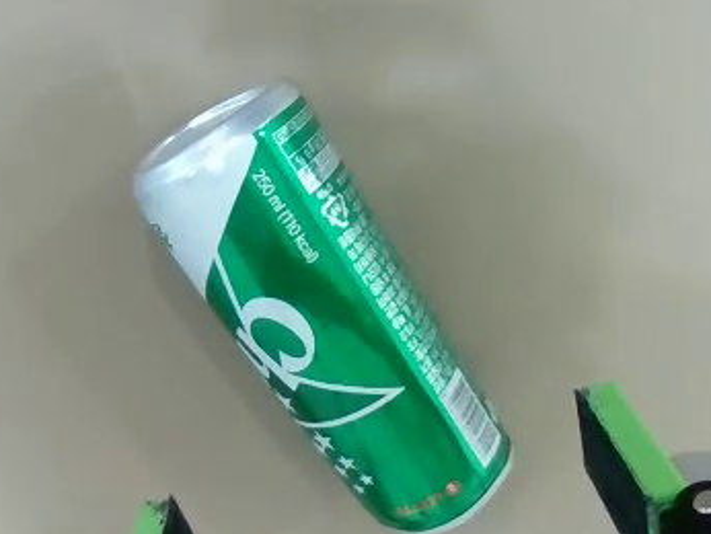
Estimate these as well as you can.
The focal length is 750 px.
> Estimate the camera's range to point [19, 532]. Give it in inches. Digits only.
9.1
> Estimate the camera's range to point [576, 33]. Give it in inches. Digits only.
8.7
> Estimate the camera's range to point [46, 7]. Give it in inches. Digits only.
7.1
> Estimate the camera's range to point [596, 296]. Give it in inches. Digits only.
10.1
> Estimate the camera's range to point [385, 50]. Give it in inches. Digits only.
8.2
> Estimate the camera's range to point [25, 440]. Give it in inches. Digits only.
8.7
